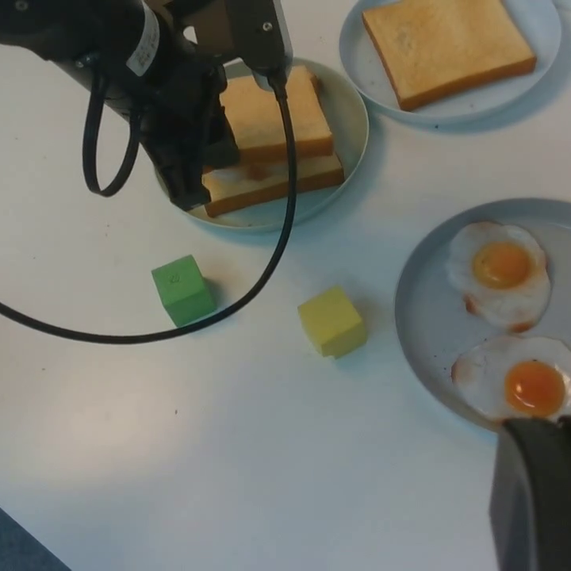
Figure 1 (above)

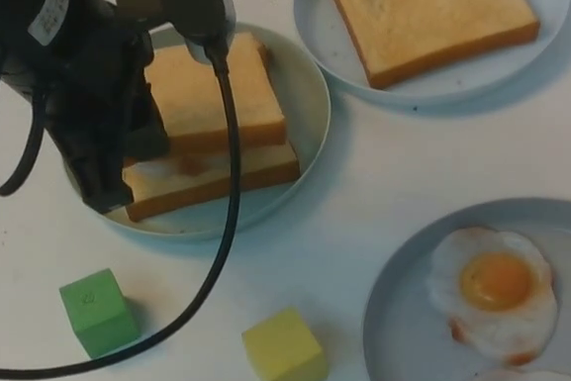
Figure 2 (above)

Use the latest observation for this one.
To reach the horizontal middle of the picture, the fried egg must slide left.
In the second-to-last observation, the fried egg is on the right.
